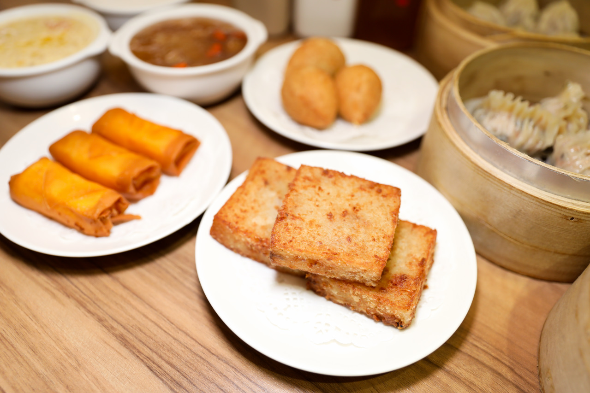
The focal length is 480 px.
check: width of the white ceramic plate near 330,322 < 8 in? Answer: yes
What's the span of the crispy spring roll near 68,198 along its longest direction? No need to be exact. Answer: 4 in
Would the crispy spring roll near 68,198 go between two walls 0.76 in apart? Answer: no
